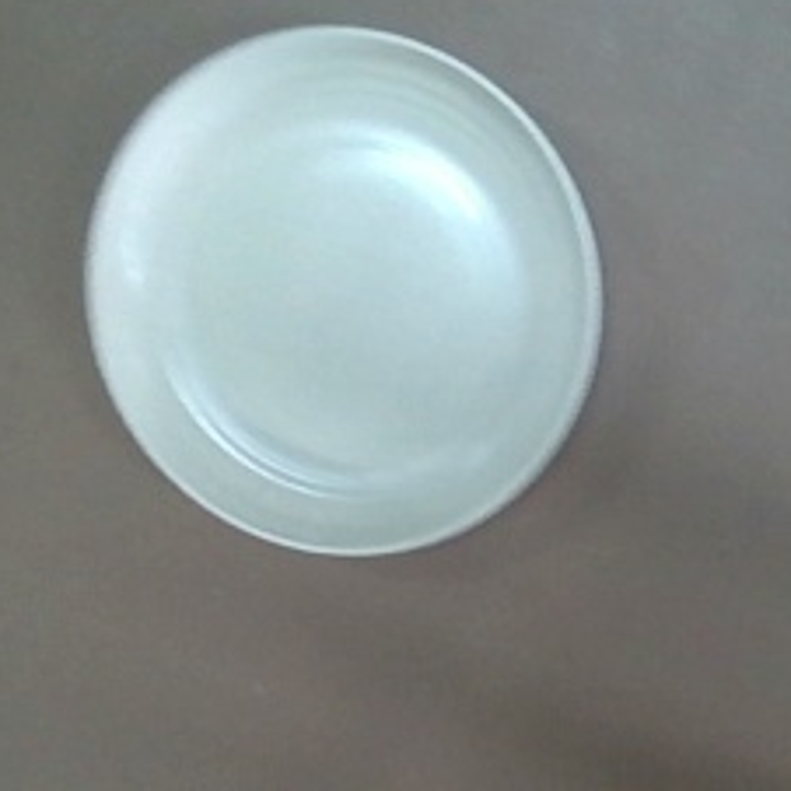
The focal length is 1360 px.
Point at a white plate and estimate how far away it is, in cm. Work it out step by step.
Pixel: (341, 250)
Edges: (344, 29), (344, 551)
Apparent size = 551 - 29 = 522 px
Physical size ≈ 19.7 cm
Depth = focal length * physical size / apparent size = 1360 * 19.7 / 522 = 51.3 cm
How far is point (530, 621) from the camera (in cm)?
56.7
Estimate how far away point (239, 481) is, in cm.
55.2
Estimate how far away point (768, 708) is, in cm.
56.4
